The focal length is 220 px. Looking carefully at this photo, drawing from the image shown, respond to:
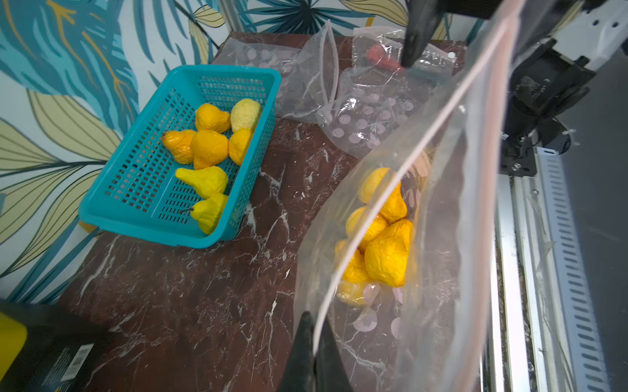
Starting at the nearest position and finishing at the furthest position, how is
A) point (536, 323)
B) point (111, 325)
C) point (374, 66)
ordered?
1. point (536, 323)
2. point (111, 325)
3. point (374, 66)

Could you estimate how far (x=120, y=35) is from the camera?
0.458 meters

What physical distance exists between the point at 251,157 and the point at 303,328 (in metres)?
0.315

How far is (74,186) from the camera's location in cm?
42.5

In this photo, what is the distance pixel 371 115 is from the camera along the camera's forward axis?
20.02 inches

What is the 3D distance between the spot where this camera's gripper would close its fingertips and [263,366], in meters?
0.310

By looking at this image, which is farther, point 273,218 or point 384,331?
point 273,218

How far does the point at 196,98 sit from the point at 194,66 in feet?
0.224

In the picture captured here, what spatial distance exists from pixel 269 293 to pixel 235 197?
16.2cm

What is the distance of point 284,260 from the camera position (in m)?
0.391

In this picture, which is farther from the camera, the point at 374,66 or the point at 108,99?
the point at 374,66

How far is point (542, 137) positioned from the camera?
43.2 cm

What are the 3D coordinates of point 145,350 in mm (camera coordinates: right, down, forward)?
(-273, 237, 355)

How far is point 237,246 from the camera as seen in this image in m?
0.412

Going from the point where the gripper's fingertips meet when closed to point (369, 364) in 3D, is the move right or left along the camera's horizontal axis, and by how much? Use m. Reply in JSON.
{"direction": "right", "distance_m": 0.080}

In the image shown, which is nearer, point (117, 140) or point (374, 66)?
point (117, 140)

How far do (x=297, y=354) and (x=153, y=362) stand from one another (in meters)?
0.424

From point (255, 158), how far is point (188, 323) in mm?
290

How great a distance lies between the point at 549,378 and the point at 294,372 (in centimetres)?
42.6

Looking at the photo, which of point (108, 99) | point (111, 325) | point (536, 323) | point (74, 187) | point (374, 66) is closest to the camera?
point (536, 323)

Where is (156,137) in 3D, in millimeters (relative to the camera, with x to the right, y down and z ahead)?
(-328, -112, 458)

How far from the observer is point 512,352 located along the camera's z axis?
303 millimetres

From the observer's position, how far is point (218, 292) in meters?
0.381

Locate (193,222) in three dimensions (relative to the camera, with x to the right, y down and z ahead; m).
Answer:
(-0.239, 0.053, 0.438)

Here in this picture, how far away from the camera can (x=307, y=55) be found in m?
0.548

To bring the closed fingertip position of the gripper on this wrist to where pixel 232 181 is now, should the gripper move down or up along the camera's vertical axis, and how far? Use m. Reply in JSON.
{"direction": "up", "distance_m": 0.078}

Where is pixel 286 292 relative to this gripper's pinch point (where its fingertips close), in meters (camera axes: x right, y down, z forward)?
(-0.046, 0.103, 0.273)
